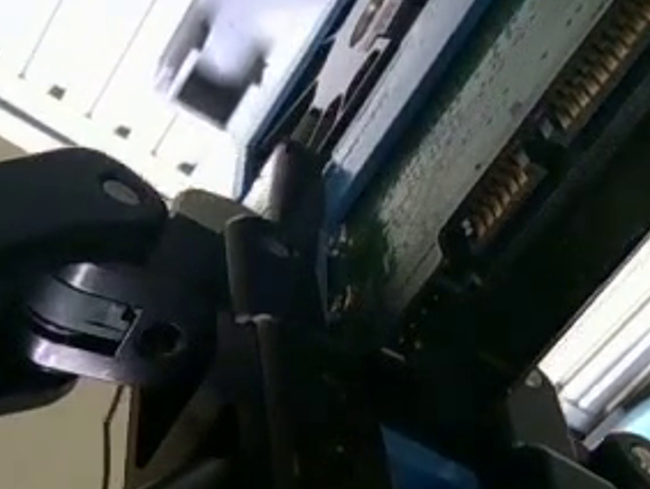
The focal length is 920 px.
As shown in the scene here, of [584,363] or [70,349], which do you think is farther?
[584,363]

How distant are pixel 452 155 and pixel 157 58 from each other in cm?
39.6

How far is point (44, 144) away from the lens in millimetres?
517

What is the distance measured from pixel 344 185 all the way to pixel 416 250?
0.086 feet

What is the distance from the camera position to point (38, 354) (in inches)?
4.12

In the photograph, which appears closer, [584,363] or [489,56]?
[489,56]

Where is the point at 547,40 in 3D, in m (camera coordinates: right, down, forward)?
(0.026, -0.024, 0.109)

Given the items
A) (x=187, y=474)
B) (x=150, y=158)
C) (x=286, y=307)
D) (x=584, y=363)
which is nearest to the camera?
(x=187, y=474)

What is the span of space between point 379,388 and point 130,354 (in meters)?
0.03

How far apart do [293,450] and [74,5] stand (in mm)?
439

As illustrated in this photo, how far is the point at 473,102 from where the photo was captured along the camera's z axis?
0.390 ft

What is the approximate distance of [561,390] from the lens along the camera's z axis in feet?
1.95

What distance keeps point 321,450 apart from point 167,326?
3.4 cm

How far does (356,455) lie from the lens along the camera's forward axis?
0.09 metres

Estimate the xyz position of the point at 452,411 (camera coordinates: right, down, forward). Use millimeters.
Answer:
(16, 21, 116)

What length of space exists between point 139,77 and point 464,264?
1.359ft

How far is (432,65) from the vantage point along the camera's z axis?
0.425ft

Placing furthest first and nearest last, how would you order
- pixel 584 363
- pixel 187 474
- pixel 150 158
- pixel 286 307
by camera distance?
pixel 584 363
pixel 150 158
pixel 286 307
pixel 187 474

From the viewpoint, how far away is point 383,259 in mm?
123

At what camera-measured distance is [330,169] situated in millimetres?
149

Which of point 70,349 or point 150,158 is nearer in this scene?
point 70,349

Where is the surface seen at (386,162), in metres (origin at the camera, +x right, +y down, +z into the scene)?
(0.009, -0.012, 0.135)

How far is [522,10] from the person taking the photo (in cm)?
11.8
